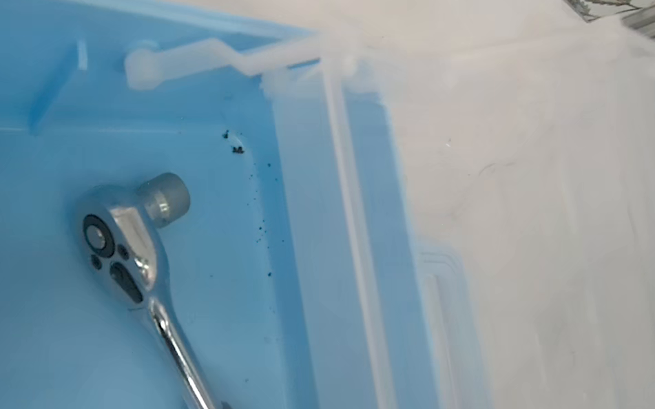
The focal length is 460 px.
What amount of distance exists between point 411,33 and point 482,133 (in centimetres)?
9.3

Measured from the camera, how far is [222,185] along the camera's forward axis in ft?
0.632

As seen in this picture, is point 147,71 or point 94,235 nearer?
point 147,71

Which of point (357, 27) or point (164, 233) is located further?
point (357, 27)

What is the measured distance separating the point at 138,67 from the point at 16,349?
0.089 metres

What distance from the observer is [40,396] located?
0.130 m

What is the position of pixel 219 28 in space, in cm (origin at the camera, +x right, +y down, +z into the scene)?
(-2.9, -4.4, 12.0)

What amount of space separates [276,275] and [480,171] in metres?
0.206

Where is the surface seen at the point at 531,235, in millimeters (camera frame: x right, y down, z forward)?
(153, 22, 397)

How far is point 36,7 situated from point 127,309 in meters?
0.096

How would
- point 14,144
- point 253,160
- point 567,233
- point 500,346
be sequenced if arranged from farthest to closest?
point 567,233 → point 500,346 → point 253,160 → point 14,144

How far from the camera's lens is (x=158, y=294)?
0.146 m

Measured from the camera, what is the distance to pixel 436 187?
1.031 ft

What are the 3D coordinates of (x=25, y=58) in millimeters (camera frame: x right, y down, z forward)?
(-78, -36, 107)

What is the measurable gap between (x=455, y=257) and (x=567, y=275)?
0.542 feet

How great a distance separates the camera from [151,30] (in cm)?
11.2

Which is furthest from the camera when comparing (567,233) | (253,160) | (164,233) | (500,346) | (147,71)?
(567,233)

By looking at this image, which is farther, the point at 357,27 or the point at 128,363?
the point at 357,27

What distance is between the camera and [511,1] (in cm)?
45.1

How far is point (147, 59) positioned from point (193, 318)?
0.097 metres

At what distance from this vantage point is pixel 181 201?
162 mm

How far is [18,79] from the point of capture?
116 millimetres

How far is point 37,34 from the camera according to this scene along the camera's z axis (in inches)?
3.95
